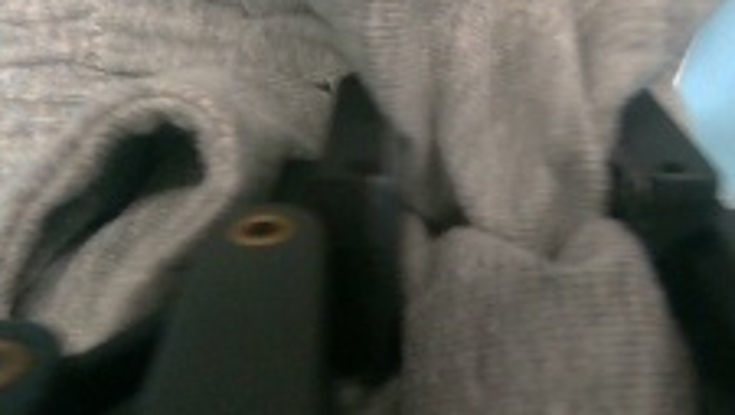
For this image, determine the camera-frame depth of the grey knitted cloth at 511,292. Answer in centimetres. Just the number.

8.0

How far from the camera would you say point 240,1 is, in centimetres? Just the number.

10.6

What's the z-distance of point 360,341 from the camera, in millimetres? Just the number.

81

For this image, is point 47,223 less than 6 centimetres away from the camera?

No.

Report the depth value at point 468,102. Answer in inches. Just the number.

3.7

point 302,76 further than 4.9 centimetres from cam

Yes.

